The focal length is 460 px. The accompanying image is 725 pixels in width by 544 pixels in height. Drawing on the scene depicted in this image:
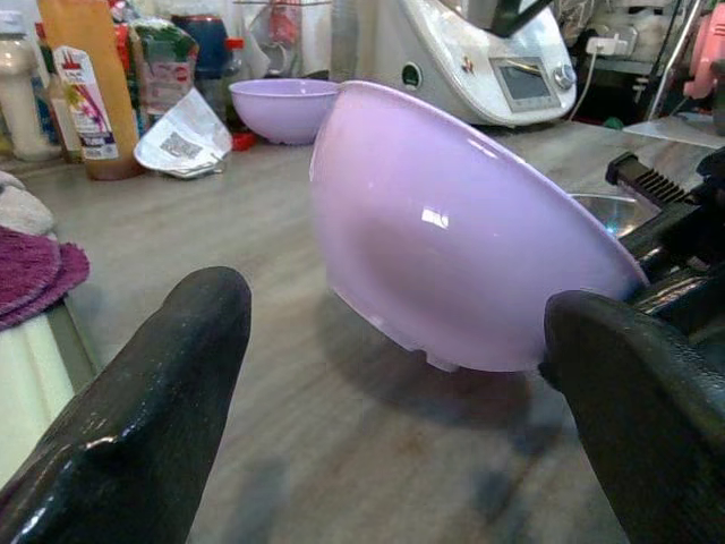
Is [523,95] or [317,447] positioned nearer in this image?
[317,447]

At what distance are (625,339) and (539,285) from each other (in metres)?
0.052

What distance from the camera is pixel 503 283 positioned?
0.414 ft

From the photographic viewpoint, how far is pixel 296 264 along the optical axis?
0.299 meters

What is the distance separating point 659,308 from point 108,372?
0.129m

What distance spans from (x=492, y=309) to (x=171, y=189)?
1.197 feet

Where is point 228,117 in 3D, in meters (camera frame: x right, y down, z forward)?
(-0.177, -0.191, 0.577)

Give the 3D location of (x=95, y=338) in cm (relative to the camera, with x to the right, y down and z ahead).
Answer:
(-13.6, 3.5, 22.7)

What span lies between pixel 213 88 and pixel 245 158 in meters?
0.130

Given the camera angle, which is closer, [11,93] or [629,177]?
[629,177]

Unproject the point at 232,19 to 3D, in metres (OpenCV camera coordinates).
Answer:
(-0.180, -0.330, 0.604)

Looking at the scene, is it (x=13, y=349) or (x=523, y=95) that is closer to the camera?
(x=13, y=349)

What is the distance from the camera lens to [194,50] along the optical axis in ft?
1.629

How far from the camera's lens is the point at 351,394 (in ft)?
0.650

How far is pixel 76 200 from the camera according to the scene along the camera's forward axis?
38.4 centimetres

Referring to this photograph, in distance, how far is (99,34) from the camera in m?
0.381

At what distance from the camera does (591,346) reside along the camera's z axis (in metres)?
0.083

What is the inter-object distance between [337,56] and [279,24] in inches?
4.44

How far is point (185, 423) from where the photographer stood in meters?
0.067

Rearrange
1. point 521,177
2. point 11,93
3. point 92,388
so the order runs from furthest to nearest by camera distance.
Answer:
point 11,93 → point 521,177 → point 92,388

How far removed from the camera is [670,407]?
0.204 ft

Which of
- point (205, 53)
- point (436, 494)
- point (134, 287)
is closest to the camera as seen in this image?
point (436, 494)

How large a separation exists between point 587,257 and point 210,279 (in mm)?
95
